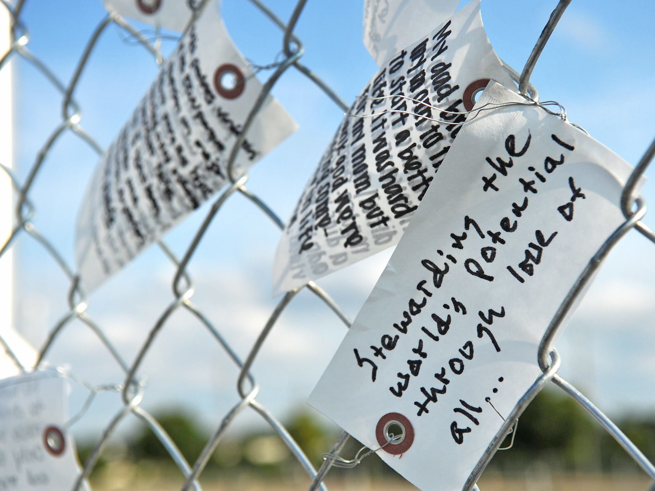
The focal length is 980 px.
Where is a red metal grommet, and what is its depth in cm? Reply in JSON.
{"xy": [385, 434], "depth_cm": 39.3}
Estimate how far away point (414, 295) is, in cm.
39.3
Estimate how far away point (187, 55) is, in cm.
40.4
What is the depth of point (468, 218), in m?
0.392
